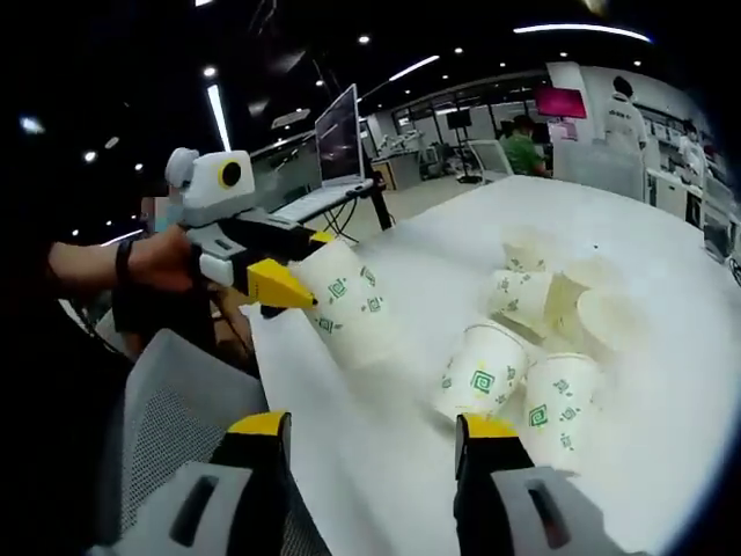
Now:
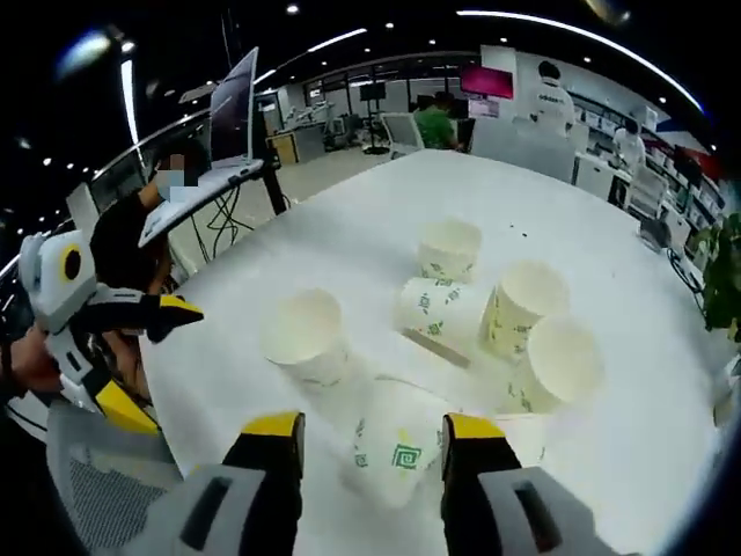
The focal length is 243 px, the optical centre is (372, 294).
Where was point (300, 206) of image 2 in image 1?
[404, 223]
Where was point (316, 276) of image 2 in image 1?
[419, 274]
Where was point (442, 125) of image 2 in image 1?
[529, 152]
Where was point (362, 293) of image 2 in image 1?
[458, 287]
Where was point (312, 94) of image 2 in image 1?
[401, 122]
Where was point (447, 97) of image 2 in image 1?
[526, 121]
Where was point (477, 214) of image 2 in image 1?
[557, 230]
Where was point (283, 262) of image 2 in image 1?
[390, 263]
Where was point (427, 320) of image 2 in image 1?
[507, 298]
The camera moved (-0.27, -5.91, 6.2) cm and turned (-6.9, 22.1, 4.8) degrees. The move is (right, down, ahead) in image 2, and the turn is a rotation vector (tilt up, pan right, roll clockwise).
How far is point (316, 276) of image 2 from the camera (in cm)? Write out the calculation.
Match in image 1: (419, 274)
Lens distortion: small
Without the rotation = (419, 274) rotated by (6.9, -22.1, -4.8) degrees = (321, 244)
Disparity in y = 244 - 276 = -32 px
Pixels from centre = 244 - 294 = -50 px
Depth = (focal length × move down - pixels from centre × move ahead) / disparity = (243 × (-5.91) - (-50) × 6.2) / (-32) = (-1436.13 - (-310)) / (-32) = -1126.13 / (-32) = 35.2 cm
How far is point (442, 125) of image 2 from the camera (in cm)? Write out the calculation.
Match in image 1: (529, 152)
Lens distortion: too large to triangulate
Depth by eye ≈ 144.6 cm
